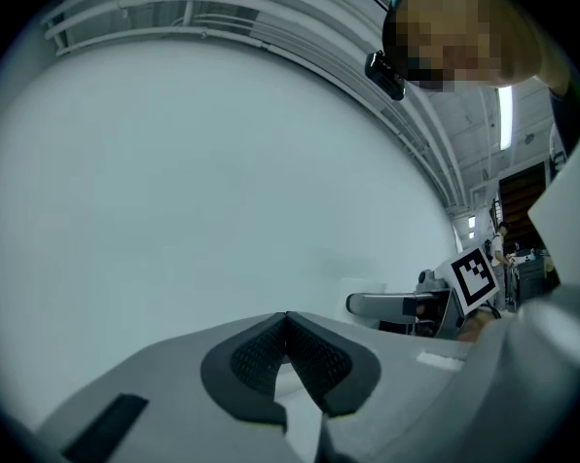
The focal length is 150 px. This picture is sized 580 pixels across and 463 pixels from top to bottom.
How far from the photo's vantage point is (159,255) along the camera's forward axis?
0.707 feet

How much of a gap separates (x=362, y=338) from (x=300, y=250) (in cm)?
29.7

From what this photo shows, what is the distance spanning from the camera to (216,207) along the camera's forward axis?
0.292 meters

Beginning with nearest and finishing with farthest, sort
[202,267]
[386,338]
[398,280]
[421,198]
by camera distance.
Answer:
[386,338], [202,267], [398,280], [421,198]

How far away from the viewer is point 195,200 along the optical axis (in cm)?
27.3

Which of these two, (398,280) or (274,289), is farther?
(398,280)

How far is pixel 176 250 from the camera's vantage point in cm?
23.4

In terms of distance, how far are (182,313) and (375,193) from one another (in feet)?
2.685

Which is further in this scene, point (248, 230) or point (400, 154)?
point (400, 154)

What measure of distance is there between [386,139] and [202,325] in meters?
1.727

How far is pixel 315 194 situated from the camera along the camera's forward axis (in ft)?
1.450

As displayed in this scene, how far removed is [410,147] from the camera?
1.223m

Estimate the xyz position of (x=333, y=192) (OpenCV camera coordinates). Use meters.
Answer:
(0.149, -0.136, 0.486)

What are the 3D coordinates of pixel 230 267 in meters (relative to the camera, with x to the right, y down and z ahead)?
(-0.120, 0.071, 0.275)

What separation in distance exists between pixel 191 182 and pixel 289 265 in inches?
11.48

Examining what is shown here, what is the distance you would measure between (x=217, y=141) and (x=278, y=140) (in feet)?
0.642

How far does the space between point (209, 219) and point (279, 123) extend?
0.435 m

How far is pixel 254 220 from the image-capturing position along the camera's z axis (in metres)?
0.326

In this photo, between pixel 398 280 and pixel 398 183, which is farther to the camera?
pixel 398 183

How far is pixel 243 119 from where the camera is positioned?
1.293 ft

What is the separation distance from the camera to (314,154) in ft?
1.646

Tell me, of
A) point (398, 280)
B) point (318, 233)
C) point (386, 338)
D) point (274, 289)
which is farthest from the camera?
point (398, 280)

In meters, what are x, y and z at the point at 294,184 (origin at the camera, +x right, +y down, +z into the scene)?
(0.013, -0.136, 0.412)
